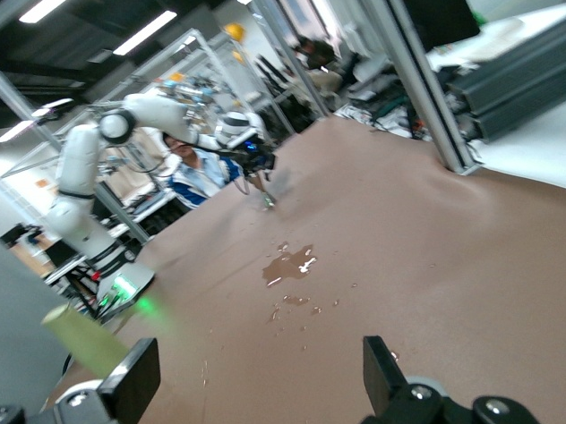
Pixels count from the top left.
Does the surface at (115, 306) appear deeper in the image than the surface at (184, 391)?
yep
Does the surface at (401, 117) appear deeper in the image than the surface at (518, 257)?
yep
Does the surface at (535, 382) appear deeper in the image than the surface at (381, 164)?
nope
